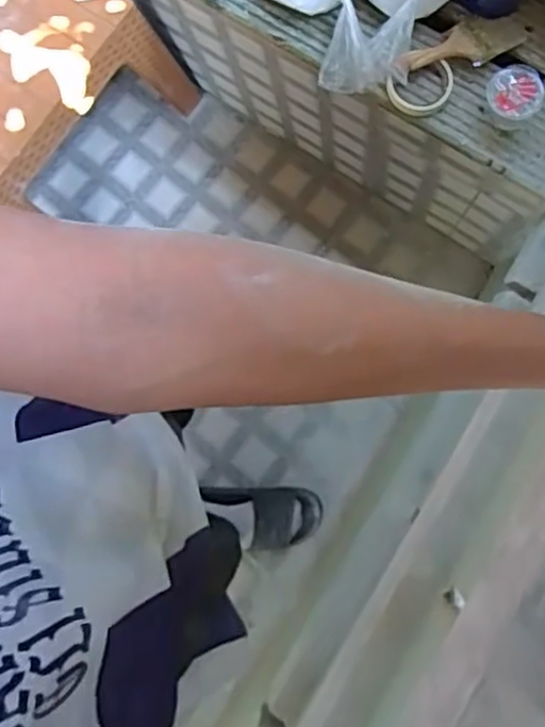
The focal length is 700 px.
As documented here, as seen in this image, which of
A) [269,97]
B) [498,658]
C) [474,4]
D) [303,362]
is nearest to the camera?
[303,362]

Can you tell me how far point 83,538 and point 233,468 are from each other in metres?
1.126

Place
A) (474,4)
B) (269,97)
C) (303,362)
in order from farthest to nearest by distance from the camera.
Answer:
(269,97) > (474,4) > (303,362)

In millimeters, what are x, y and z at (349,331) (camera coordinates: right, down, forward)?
(37, -17, 333)

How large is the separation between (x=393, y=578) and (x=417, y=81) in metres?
0.661

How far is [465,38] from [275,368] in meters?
0.821

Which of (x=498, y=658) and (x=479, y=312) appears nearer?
(x=479, y=312)

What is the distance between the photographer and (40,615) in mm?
378

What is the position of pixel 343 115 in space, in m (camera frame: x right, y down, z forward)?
(0.123, -0.426, 1.146)

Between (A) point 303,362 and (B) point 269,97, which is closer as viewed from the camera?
(A) point 303,362

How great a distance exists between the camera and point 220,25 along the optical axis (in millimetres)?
1054

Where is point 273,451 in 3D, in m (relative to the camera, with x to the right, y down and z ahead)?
(0.006, 0.165, 1.567)

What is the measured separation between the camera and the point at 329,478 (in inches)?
60.13

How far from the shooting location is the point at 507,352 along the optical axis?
359 millimetres

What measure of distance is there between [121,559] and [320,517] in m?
1.105

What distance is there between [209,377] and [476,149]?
2.565 ft

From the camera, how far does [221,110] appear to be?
157.1 cm

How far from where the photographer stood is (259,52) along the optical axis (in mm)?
1074

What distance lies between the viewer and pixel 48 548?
422 mm

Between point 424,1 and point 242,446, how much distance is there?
98.3 cm

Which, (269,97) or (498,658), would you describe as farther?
(269,97)

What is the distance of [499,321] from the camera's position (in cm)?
35.8

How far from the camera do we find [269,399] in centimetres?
35.2
